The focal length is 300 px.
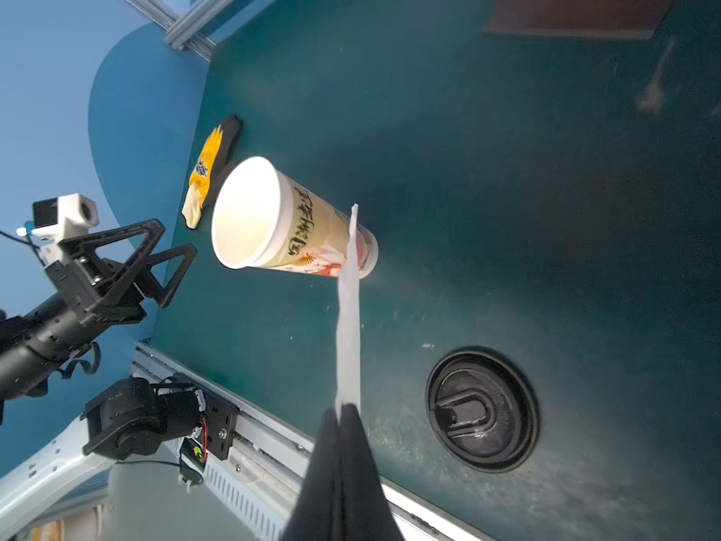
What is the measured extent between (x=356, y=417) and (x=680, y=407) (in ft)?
0.80

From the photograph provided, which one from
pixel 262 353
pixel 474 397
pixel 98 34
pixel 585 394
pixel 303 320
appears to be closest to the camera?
pixel 585 394

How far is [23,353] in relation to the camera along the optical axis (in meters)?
0.26

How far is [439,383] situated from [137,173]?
73.5 cm

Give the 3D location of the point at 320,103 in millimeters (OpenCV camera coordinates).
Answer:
(-63, -237, 451)

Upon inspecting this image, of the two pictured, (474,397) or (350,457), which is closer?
(350,457)

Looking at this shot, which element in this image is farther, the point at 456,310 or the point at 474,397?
the point at 456,310

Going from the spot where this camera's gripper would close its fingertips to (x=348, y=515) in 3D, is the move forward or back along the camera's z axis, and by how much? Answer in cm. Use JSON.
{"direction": "back", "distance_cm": 3.5}

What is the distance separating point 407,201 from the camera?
343 mm

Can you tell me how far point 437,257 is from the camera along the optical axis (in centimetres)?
31.5

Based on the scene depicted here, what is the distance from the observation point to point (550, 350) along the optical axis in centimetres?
25.5

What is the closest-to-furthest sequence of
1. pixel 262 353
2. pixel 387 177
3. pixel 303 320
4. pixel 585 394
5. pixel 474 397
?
1. pixel 585 394
2. pixel 474 397
3. pixel 387 177
4. pixel 303 320
5. pixel 262 353

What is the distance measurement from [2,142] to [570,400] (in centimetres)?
88.0

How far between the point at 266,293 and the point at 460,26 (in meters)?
0.39

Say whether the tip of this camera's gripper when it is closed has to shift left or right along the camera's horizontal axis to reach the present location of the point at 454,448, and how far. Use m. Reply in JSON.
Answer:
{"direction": "right", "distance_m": 0.084}

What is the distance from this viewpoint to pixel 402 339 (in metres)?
0.32

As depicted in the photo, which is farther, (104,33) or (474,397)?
(104,33)

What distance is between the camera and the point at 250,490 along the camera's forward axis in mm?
395

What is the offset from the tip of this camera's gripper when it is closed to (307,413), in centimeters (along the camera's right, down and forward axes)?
(-6.2, 11.3, 27.4)

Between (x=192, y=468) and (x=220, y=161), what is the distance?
1.641ft

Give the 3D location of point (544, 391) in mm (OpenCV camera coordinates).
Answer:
(141, 87, 254)

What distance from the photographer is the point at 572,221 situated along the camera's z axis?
0.26 meters

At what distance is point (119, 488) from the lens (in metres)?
0.58

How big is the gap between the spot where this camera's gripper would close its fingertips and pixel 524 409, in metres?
0.21

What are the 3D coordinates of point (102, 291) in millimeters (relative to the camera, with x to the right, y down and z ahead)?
(-244, 19, 263)

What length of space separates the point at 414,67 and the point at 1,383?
0.54m

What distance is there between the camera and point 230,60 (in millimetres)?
633
